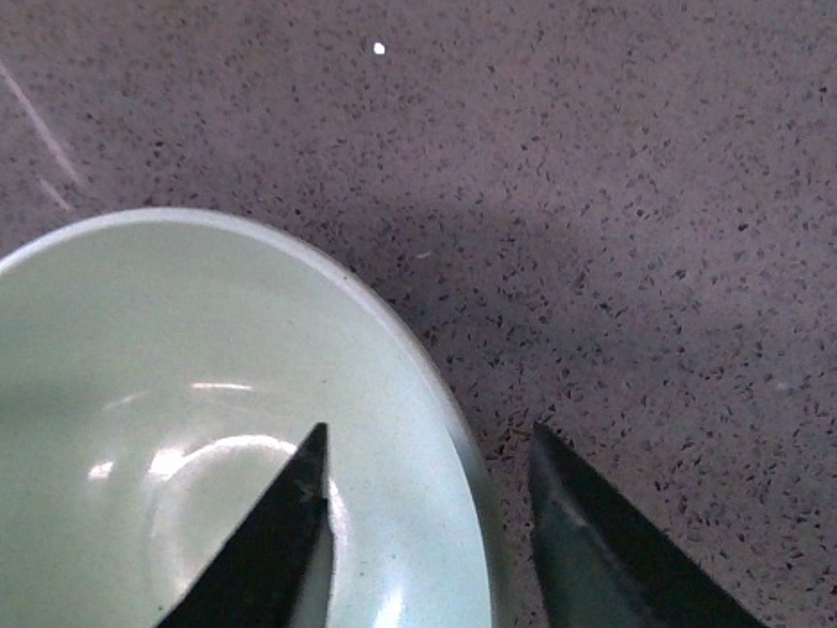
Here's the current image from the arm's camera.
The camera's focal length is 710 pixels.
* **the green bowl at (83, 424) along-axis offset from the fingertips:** 1.8 in
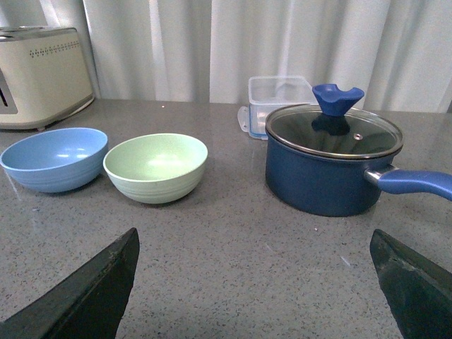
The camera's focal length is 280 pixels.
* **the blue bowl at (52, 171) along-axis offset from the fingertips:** 8.3 in
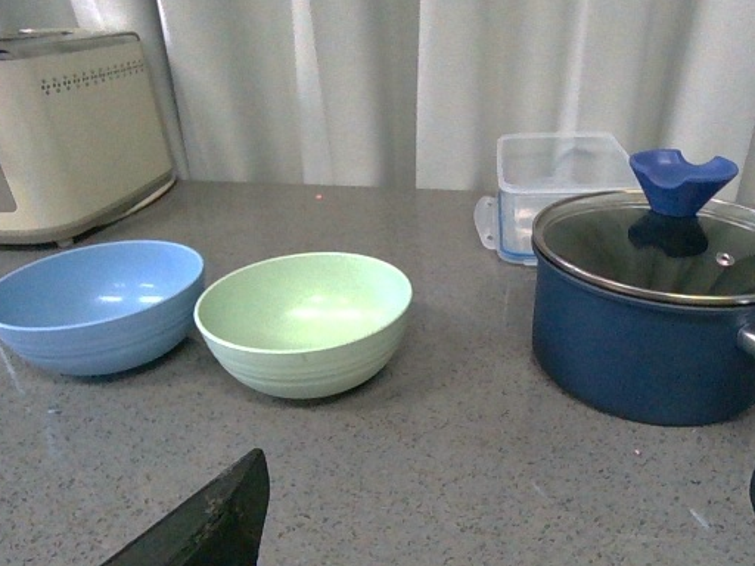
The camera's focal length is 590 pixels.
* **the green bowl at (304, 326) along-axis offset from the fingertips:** 11.3 in
